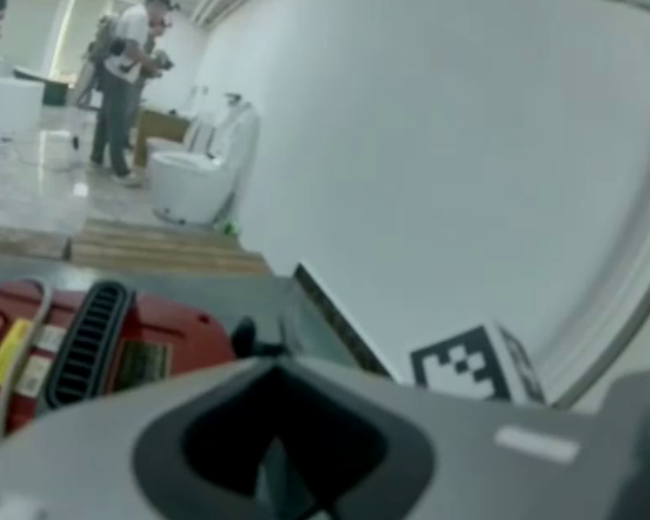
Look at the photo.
In terms of distance from the camera, by what margin does point (77,47) exceed point (177,269), in centimeters? Answer: Approximately 136.8 cm
i need the depth for point (255,277)
Give it in centimeters. Answer: Approximately 105.1 cm
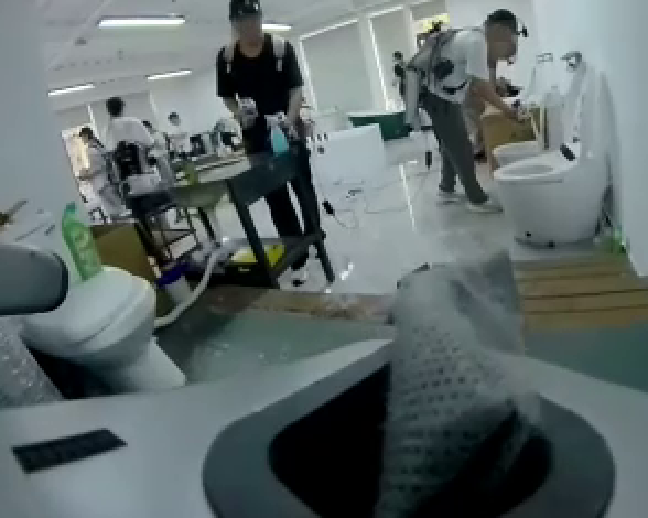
In terms of distance from the camera, by what margin does point (375,179) exceed point (523,153), in centimeters? Answer: Approximately 186.9 cm
i need the depth for point (241,203)
Give it in centimeters. Answer: Approximately 143.8 cm
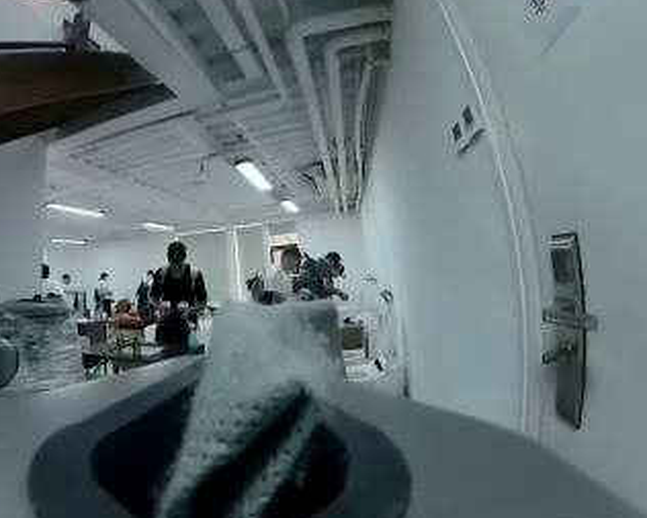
In terms of distance from the camera, by what margin does point (132,107) exceed point (500,226), in centimeters? Answer: Approximately 90.3 cm
i need the depth for point (191,349)
Give it in centimeters. Answer: Approximately 227.4 cm
